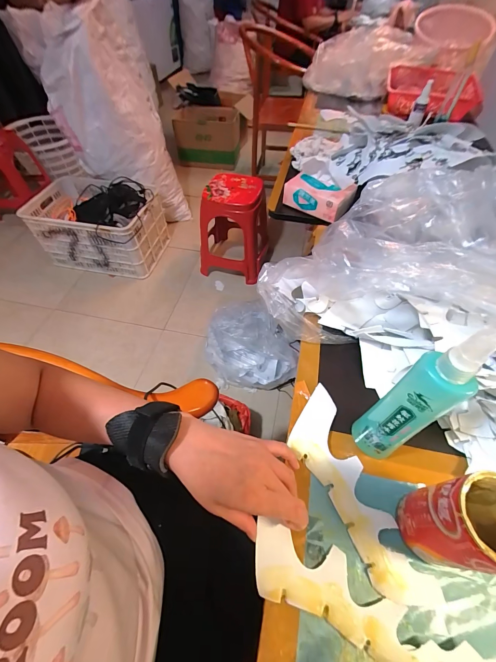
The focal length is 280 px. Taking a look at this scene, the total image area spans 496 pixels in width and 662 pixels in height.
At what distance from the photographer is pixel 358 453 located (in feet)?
1.149

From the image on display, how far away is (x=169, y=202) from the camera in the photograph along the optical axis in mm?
1759

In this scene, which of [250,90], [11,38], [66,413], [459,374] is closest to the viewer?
[459,374]

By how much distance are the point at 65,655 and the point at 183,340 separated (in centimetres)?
125.0

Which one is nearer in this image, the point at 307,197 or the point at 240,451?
the point at 240,451

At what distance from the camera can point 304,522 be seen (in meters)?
0.261

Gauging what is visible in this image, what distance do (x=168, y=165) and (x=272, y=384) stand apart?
1375 mm

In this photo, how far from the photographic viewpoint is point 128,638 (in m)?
0.279

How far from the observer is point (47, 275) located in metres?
1.536

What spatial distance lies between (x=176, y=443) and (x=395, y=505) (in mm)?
248

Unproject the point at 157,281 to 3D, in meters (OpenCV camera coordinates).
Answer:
(-0.525, -0.288, 1.642)

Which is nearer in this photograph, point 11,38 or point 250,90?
point 11,38

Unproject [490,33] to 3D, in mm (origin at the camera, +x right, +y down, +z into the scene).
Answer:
(661, -808, 774)

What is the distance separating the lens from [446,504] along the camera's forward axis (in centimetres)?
22.8

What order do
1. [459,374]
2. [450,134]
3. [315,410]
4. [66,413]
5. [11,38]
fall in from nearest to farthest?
1. [459,374]
2. [66,413]
3. [315,410]
4. [450,134]
5. [11,38]

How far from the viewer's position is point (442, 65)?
0.804 meters

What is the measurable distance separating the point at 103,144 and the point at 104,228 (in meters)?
0.373

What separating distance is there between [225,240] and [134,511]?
5.528 ft

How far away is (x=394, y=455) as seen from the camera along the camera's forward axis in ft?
1.137

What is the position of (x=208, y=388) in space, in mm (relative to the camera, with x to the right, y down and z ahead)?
(-72, 104, 514)

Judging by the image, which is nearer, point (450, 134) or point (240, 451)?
point (240, 451)

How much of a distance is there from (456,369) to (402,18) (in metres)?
1.497

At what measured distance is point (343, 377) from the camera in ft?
1.495
